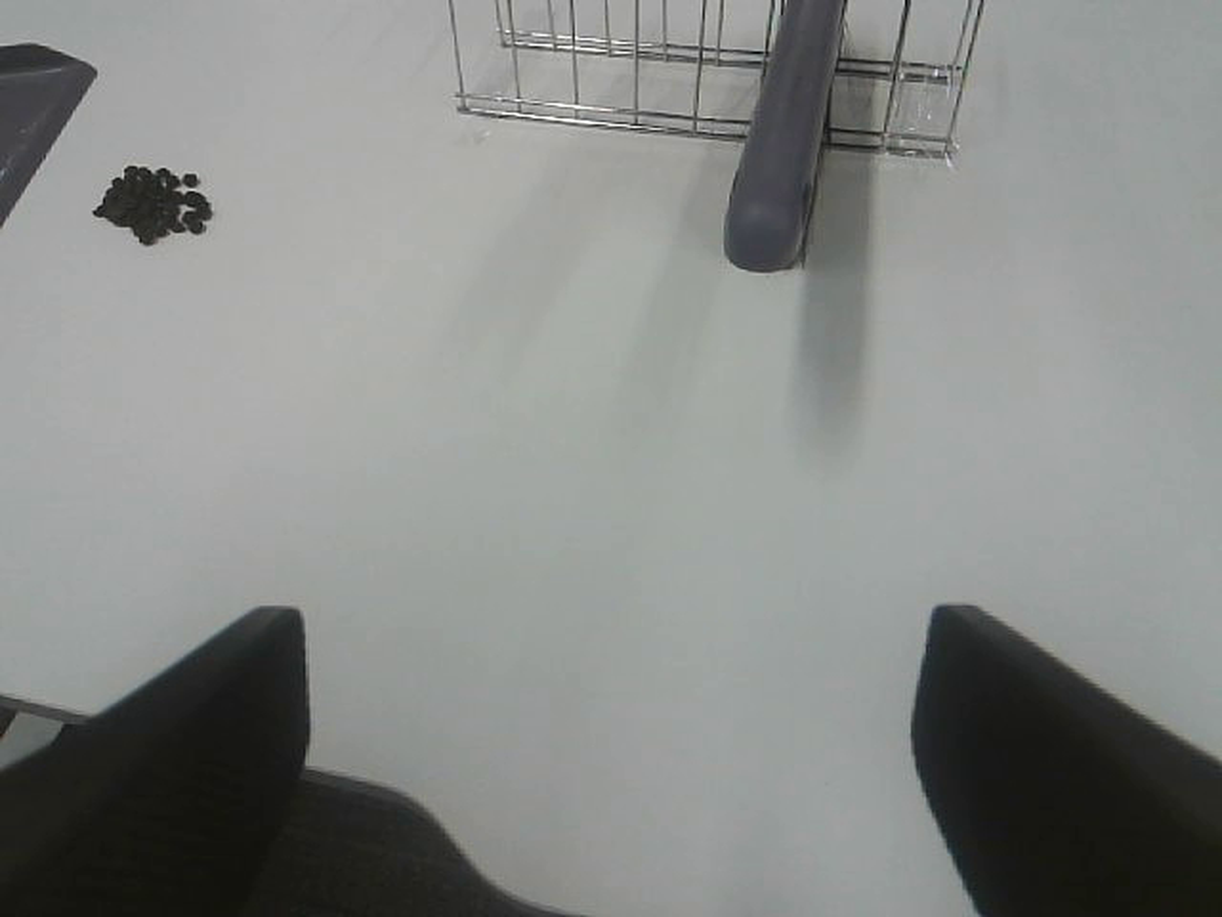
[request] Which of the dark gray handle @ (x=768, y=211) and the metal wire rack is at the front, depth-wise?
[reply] dark gray handle
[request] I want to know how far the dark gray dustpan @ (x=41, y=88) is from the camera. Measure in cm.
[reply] 61
